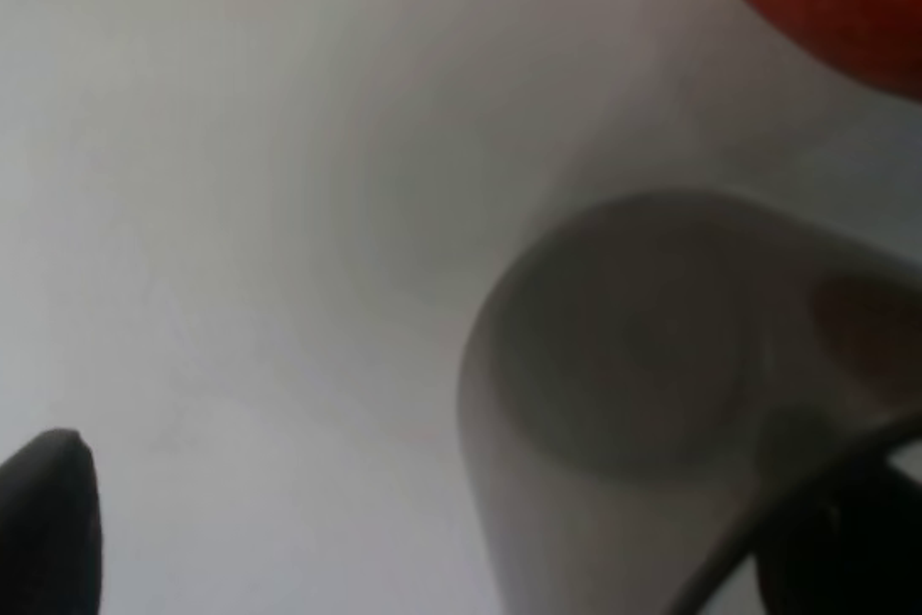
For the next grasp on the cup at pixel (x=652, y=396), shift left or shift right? Going by the photo, right.
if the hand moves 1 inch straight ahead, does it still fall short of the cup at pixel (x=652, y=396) yes
